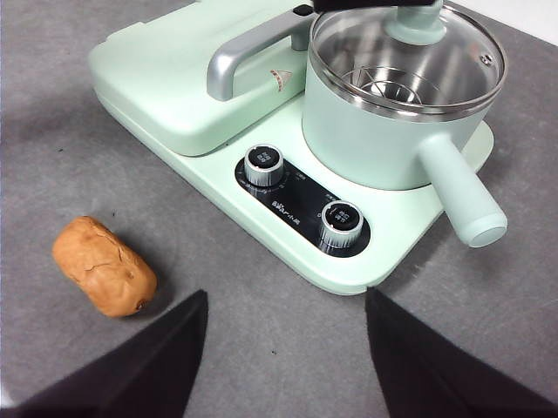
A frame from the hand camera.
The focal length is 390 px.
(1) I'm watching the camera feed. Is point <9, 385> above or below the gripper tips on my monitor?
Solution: Point <9, 385> appears below the gripper tips in the picture.
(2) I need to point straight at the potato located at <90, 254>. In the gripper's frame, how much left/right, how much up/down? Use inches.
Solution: In the gripper's frame, pointing the fingers straight at the potato located at <90, 254> calls for a shift of 5.8 inches to the left and 2.7 inches down.
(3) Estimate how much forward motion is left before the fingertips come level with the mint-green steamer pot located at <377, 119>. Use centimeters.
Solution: 18.9 centimeters.
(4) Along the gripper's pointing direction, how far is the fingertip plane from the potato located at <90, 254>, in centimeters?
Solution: Roughly 16.2 centimeters.
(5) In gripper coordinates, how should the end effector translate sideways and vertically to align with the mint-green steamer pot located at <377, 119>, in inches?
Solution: It's 2.6 inches to the right and 1.1 inches up in the gripper's frame.
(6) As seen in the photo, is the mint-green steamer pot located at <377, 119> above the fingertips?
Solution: Yes.
